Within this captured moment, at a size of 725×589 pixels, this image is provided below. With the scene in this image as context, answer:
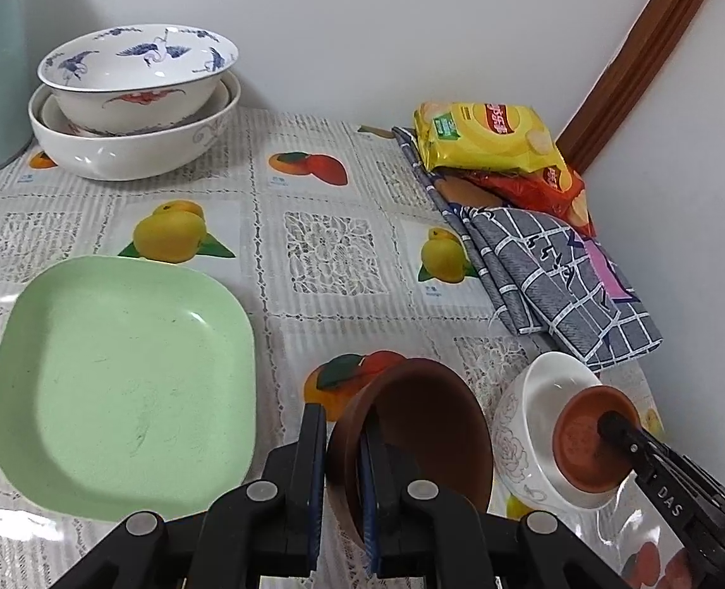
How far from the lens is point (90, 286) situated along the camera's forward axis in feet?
0.624

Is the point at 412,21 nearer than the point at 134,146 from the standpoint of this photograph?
No

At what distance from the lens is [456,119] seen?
42.5 cm

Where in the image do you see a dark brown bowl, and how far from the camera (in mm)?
(408,434), 130 mm

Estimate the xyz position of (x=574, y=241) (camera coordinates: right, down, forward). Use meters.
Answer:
(0.254, -0.066, 0.413)

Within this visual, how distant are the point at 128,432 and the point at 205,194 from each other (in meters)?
0.204

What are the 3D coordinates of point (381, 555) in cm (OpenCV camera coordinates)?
(0.4, 4.8, 6.0)

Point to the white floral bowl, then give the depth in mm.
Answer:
(522, 447), 212 mm

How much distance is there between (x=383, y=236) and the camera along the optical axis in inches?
13.97

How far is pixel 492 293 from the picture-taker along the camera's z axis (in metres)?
0.359

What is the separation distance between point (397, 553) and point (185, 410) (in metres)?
0.166

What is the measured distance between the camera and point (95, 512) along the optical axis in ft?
0.418

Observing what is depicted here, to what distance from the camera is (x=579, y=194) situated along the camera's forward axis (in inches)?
18.26

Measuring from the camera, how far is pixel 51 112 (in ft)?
0.733

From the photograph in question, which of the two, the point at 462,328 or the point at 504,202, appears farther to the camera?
the point at 504,202

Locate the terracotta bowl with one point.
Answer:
[588,440]

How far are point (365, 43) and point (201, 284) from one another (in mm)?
374

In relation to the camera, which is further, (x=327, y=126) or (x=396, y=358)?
(x=327, y=126)

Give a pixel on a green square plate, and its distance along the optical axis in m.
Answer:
(124, 383), 0.181 m

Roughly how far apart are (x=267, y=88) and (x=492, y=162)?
284mm

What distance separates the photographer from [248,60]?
0.382m
